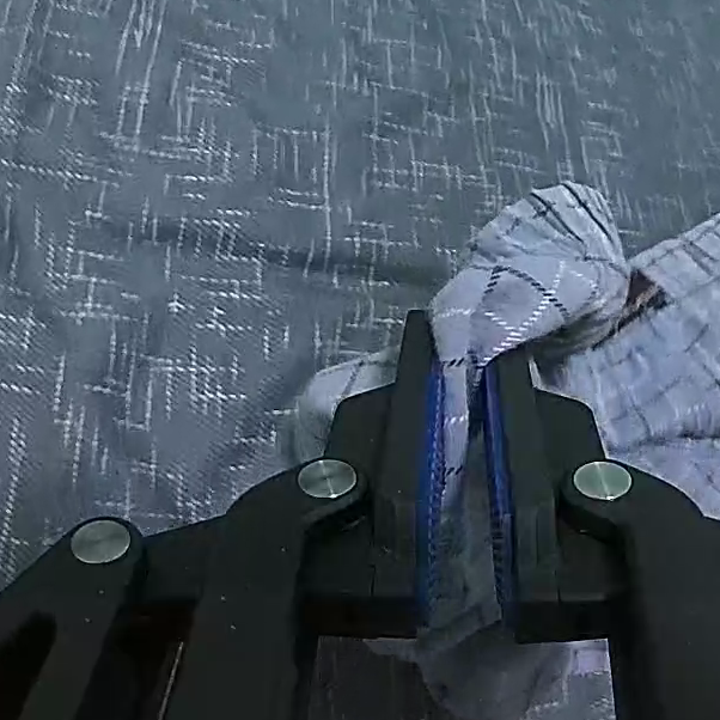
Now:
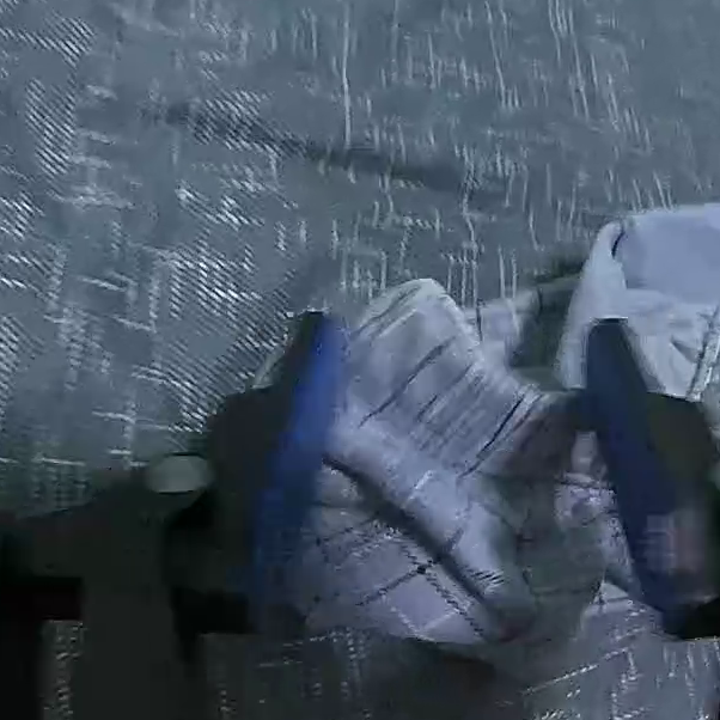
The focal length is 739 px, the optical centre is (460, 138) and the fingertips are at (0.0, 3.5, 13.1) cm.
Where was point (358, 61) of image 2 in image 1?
[338, 171]
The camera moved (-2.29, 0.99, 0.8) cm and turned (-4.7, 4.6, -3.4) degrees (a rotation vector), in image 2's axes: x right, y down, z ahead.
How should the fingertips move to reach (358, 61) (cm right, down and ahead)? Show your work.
In image 1: (338, 171)
Lens distortion: small
Without the rotation = (338, 171) rotated by (4.7, -4.6, 3.4) degrees = (276, 101)
Parallax in x = 276 - 358 = -82 px
Pixels from centre = 276 - 460 = -184 px
Depth = (focal length * move right - pixels from centre * move ahead) / parallax = (739 * (-2.29) - (-184) * 0.8) / (-82) = (-1692.31 - (-147.2)) / (-82) = -1545.11 / (-82) = 18.8 cm
Right of the camera = (x - centre x) * depth / focal length = (358 - 460) * 18.8 / 739 = -2.6 cm
Down from the camera = (y - centre y) * depth / focal length = (61 - 138) * 18.8 / 739 = -2.0 cm
From the fingertips = (right, down, depth) - fingertips = (-2.6, -2.0, 18.8) - (0.0, 3.5, 13.1) = (-2.6, -5.5, 5.7) cm
Between the fingers? no
